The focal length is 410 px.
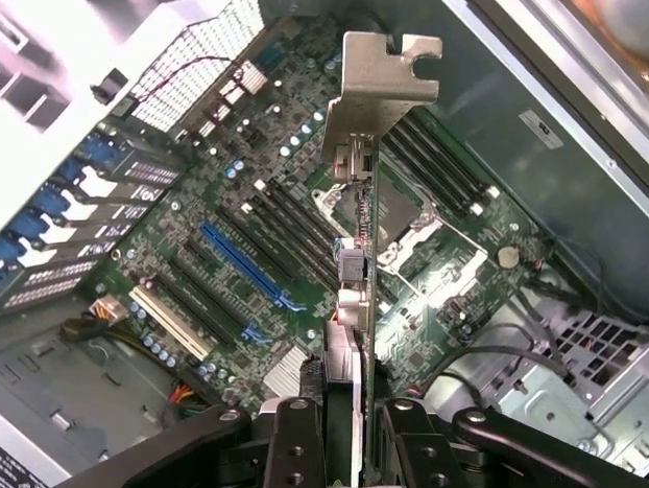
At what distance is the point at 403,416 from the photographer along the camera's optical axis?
0.100 meters

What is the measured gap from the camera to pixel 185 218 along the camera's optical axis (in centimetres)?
36.2

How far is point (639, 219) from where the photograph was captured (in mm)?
229

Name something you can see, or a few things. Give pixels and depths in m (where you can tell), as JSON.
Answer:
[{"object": "gpu", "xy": [376, 107]}, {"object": "motherboard", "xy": [272, 126], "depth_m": 0.357}]

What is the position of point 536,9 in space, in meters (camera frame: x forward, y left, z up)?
(0.372, -0.194, 0.213)

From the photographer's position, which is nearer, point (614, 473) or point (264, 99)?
point (614, 473)

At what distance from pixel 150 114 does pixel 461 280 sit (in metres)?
0.256

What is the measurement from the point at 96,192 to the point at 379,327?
248 mm

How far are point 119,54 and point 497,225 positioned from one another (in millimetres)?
313

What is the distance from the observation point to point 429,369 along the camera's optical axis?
375 mm

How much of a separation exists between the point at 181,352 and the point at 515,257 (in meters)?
0.312

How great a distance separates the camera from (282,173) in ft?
1.179

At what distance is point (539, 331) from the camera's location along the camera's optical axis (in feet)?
1.270

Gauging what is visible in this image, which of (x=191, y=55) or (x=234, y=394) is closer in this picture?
(x=191, y=55)

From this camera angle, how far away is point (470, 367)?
0.387 metres

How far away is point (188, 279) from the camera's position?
0.357 meters

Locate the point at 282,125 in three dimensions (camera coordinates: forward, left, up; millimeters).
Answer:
(357, 37, 102)

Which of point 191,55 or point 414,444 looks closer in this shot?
point 414,444
